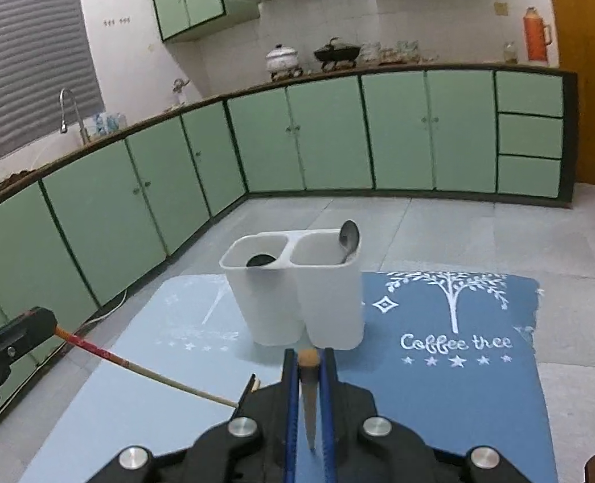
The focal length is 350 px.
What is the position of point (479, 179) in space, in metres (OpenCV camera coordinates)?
(1.011, -0.367, 1.746)

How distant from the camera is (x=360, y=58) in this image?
79.18 inches

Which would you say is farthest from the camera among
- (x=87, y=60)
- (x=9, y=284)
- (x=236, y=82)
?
(x=236, y=82)

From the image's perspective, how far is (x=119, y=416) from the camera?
353 mm

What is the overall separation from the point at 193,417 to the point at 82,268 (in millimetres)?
1385

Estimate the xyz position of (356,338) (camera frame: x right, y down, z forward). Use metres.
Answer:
(0.068, 0.112, 0.388)

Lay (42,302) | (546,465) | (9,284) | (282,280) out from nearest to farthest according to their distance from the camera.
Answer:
(546,465) → (282,280) → (9,284) → (42,302)

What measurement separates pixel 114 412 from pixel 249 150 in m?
2.157

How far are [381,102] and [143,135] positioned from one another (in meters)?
1.286

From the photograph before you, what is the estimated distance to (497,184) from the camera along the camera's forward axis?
170.8cm

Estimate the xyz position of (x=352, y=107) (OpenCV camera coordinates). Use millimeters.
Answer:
(309, -775, 1883)

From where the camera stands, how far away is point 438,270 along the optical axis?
1.337 meters

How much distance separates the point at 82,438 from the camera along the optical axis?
0.324m

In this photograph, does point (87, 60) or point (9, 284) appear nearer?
point (9, 284)

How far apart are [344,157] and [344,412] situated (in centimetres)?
209.2

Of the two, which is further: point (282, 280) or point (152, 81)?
point (152, 81)

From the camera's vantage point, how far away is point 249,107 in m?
2.173

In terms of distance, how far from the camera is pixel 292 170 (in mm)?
2282

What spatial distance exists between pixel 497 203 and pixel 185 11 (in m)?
2.466

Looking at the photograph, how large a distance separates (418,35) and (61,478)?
257.8 cm

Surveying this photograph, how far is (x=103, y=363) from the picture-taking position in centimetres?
44.6

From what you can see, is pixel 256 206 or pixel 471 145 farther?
pixel 256 206

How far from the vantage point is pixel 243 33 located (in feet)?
7.969
